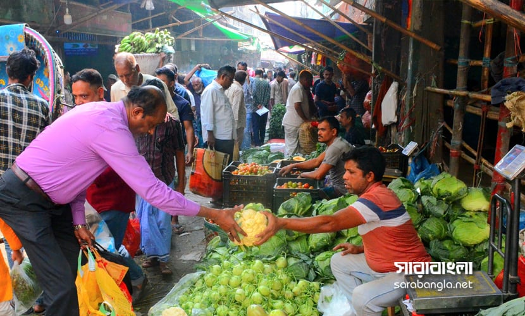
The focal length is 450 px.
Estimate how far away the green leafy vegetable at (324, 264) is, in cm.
356.8
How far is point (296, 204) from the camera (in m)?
4.316
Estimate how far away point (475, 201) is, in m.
3.900
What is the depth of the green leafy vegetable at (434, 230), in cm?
373.8
